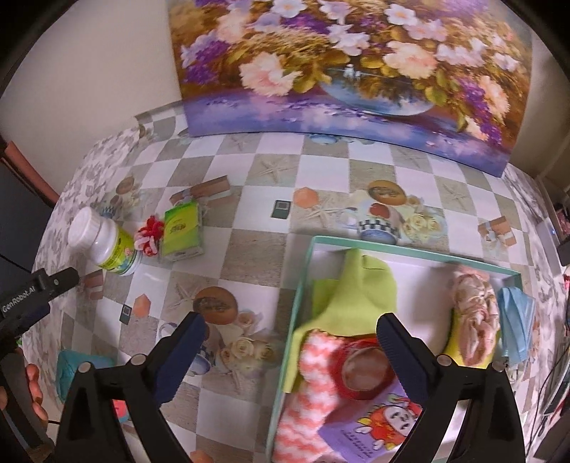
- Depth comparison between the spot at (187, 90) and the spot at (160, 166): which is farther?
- The spot at (160, 166)
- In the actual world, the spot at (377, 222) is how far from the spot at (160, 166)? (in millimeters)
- 353 mm
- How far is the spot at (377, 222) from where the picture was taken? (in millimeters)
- 239 mm
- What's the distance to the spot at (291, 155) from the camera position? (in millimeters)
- 288 mm
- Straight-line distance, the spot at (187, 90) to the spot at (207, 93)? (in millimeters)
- 38 mm
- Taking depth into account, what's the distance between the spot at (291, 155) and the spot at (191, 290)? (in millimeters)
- 221 mm
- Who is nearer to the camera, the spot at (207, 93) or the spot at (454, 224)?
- The spot at (454, 224)
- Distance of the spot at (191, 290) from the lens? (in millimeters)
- 226 mm
